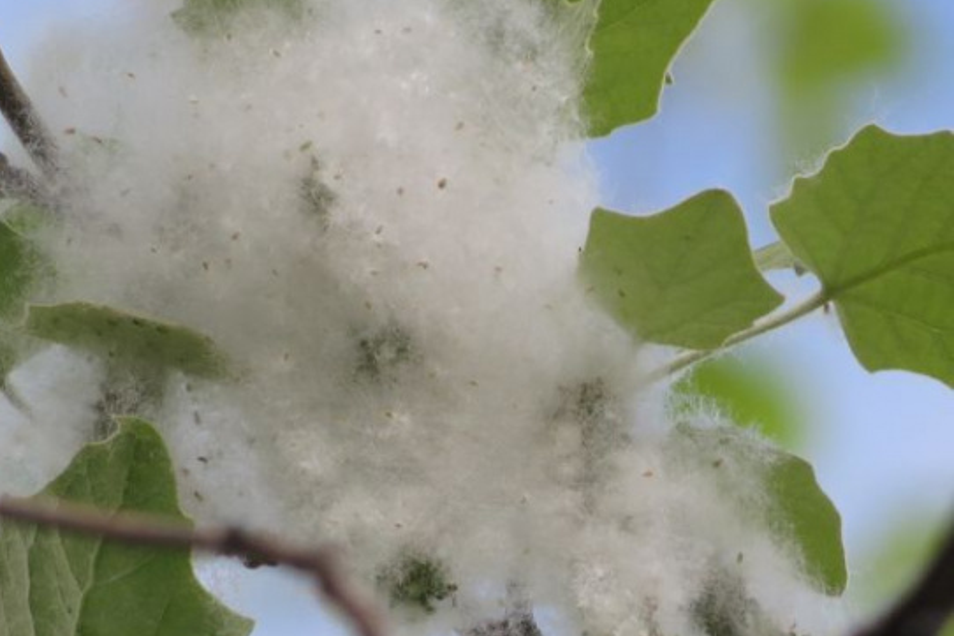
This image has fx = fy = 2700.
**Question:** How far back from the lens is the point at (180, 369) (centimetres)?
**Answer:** 40 cm

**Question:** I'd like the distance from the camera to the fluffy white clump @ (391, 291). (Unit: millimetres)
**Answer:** 404 mm

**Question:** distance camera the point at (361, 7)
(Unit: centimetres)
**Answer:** 43 cm

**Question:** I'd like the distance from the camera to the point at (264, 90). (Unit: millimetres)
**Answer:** 416 mm

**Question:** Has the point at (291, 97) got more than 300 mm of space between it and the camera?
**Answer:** yes

